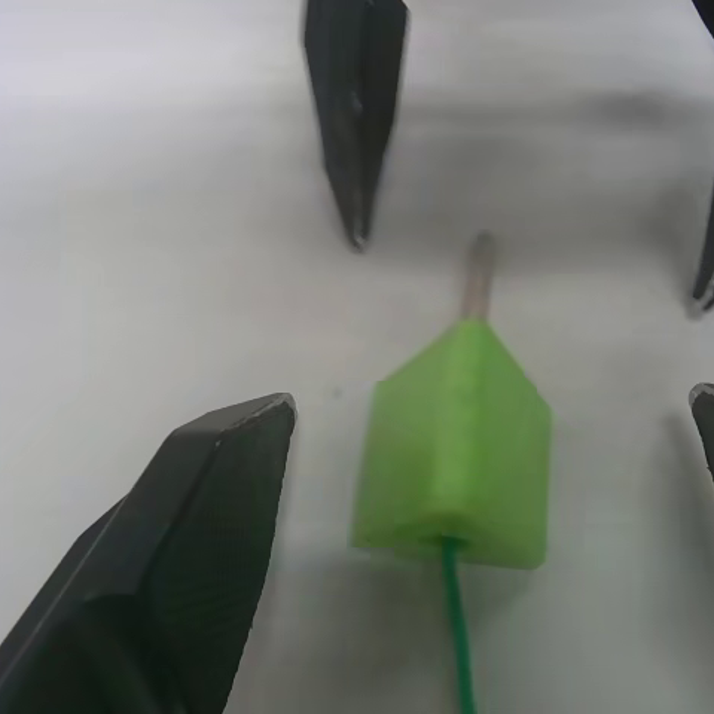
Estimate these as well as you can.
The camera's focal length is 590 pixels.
The camera's distance to the light green block at column 460, row 423 comes out to 8.1 cm.
The span of the light green block at column 460, row 423 from edge to edge is 3.1 cm.
